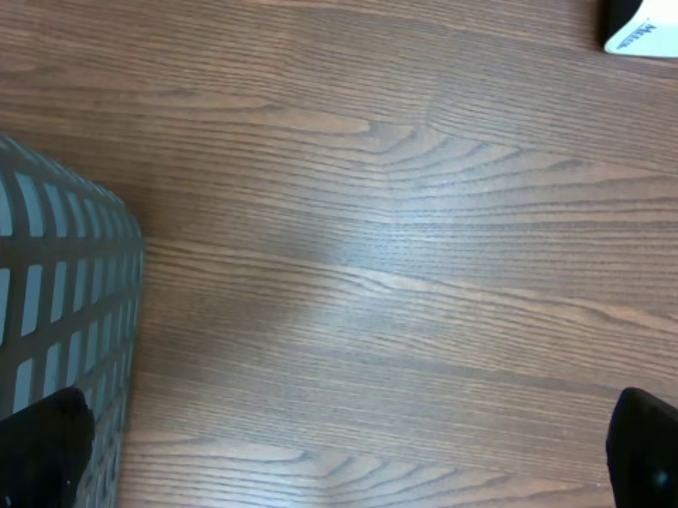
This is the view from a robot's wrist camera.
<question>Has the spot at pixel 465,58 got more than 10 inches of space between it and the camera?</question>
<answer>Yes</answer>
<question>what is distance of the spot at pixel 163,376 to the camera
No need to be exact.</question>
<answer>It's 38 centimeters away.</answer>
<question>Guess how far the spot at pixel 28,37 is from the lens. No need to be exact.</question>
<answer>Roughly 36 centimeters.</answer>
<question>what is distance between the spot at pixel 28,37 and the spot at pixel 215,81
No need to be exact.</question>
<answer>15 centimeters or so.</answer>
